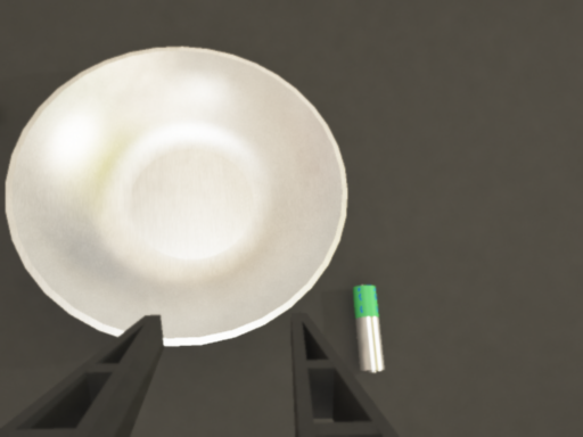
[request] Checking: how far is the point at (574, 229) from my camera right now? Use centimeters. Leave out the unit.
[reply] 31.4
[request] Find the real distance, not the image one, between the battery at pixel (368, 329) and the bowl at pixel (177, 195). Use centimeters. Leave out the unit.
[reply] 14.7
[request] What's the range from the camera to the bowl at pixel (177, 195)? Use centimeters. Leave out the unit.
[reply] 25.8
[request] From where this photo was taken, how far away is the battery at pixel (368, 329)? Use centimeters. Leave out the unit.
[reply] 24.0
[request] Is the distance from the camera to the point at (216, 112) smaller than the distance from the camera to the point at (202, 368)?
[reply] Nope
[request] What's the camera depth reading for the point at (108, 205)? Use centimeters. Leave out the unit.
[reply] 24.7
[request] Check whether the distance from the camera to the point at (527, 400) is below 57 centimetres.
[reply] Yep
